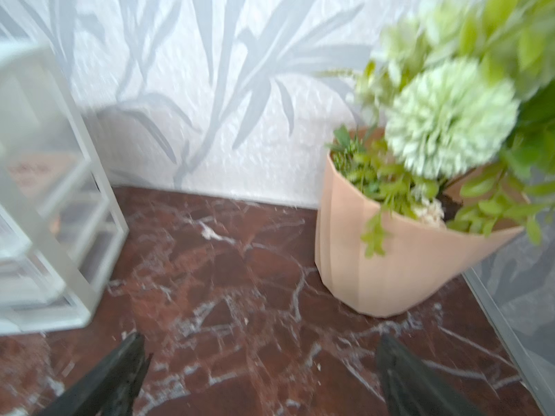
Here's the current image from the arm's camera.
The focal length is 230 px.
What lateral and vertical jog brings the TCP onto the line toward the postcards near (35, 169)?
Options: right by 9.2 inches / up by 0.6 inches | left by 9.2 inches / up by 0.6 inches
left by 9.2 inches / up by 0.6 inches
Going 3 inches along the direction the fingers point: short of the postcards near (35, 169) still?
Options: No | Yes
Yes
